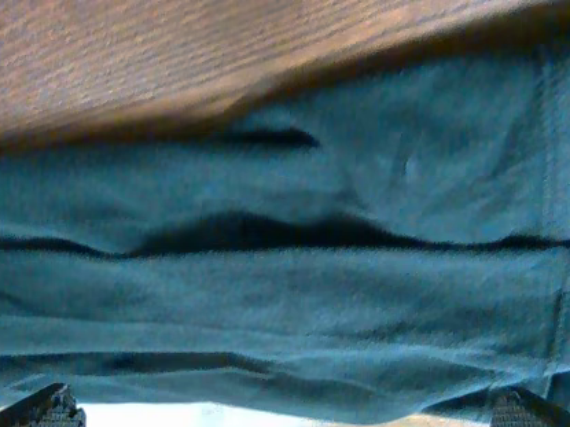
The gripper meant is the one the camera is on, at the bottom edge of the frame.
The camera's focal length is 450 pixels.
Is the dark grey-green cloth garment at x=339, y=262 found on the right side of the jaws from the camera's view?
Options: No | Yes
Yes
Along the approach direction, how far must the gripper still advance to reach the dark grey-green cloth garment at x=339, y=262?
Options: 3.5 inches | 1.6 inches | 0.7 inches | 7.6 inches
3.5 inches
